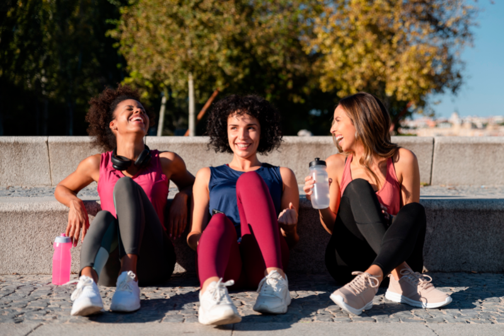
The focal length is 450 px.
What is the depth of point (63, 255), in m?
3.38
